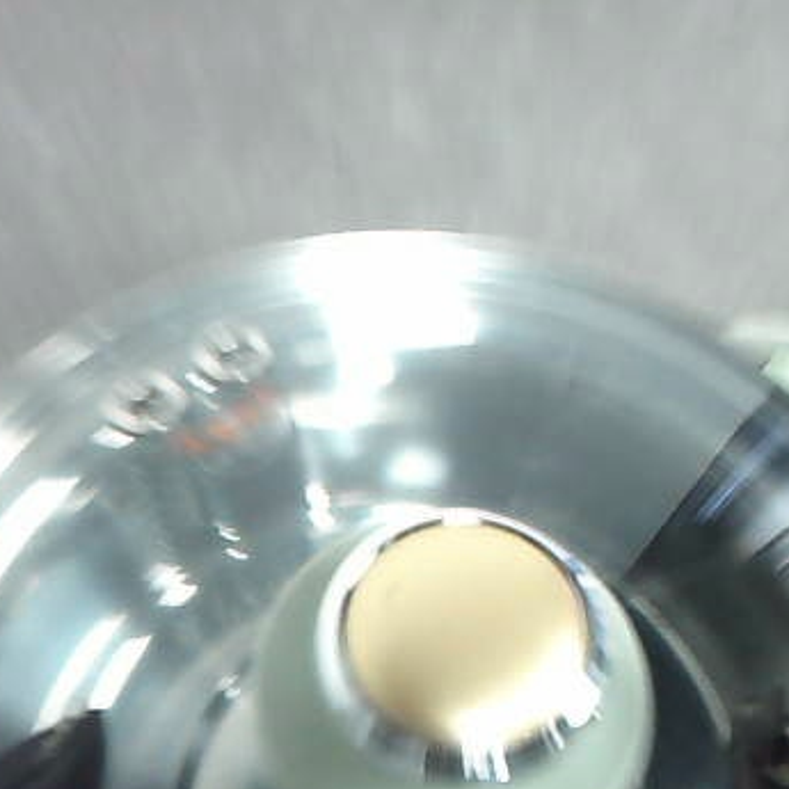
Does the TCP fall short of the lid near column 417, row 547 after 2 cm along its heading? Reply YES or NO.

YES

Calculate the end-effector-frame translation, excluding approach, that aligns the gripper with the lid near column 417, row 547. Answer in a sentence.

Go 0.1 cm to the left and 0.9 cm up.

